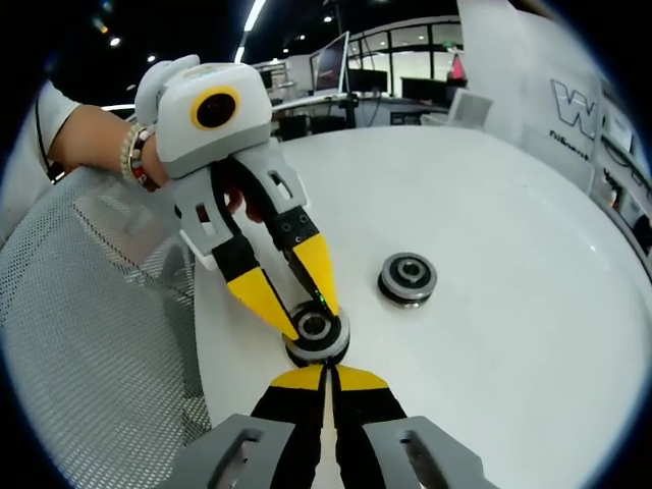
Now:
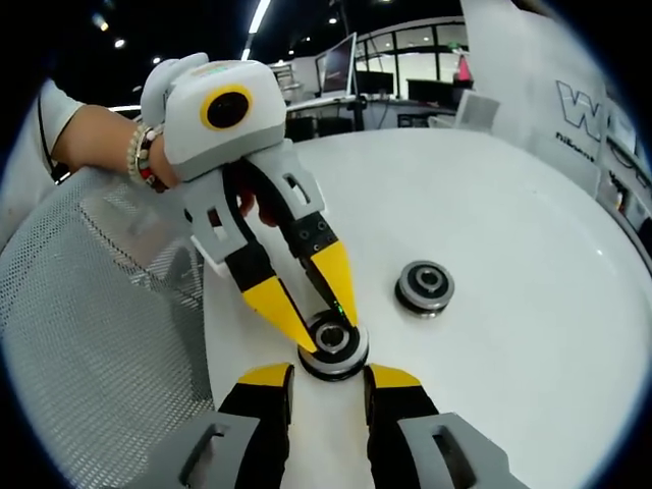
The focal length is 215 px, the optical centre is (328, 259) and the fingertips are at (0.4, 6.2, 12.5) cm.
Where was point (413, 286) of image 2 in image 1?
[394, 277]
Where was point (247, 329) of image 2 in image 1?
[233, 320]
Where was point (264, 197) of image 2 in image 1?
[250, 193]
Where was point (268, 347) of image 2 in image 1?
[253, 337]
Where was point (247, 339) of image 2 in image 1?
[233, 330]
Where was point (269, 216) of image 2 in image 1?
[256, 212]
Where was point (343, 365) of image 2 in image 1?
[325, 353]
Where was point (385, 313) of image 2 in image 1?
[368, 303]
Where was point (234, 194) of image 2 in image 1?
[222, 191]
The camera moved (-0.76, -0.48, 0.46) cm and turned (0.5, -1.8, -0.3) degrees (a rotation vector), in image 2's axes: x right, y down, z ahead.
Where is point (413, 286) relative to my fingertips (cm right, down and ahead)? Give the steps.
In image 1: (394, 277)
Lens distortion: too large to triangulate
Depth by eye ≈ 13.9 cm
Right of the camera ≈ 5.8 cm
Down from the camera ≈ 1.9 cm
Offset = (right, down, depth) − fingertips = (5.8, 1.9, 13.9) − (0.4, 6.2, 12.5) = (5.4, -4.3, 1.4) cm
Between the fingers? no
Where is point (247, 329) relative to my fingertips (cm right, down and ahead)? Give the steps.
In image 1: (233, 320)
Lens distortion: small
Corrected for the turn = (233, 320) rotated by (-0.5, 1.8, 0.3) degrees = (240, 321)
Disparity in y = 321 − 329 = -8 px, too small to triangulate
Depth by eye ≈ 14.7 cm
Right of the camera ≈ -6.1 cm
Down from the camera ≈ 5.3 cm
Offset = (right, down, depth) − fingertips = (-6.1, 5.3, 14.7) − (0.4, 6.2, 12.5) = (-6.5, -0.9, 2.2) cm
Between the fingers? no
